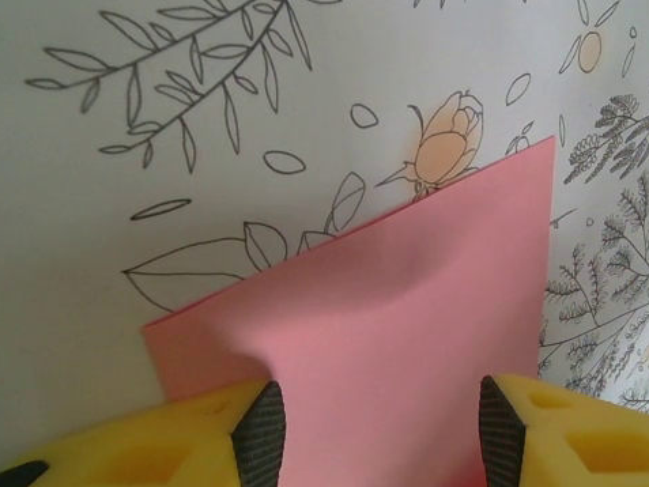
Which side of the fingers is the sheet at (x=391, y=313) on, and how far over in millimetres? Return JSON. Positive means right.
=> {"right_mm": 3}
Along the direction of approach, how far does the sheet at (x=391, y=313) lie ahead of the tips in millimetres? Return JSON.
=> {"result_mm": 17}
